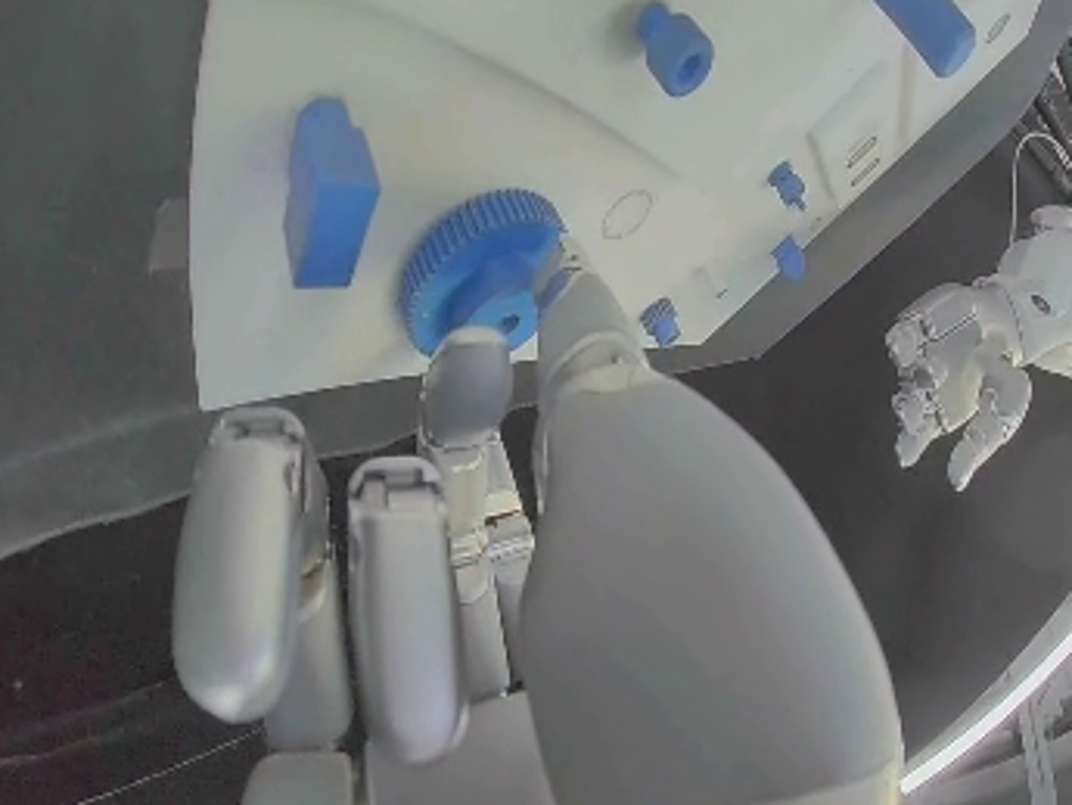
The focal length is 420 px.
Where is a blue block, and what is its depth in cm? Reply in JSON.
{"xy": [324, 194], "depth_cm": 5.7}
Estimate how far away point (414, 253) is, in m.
0.114
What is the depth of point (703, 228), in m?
0.206
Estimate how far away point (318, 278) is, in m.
0.069
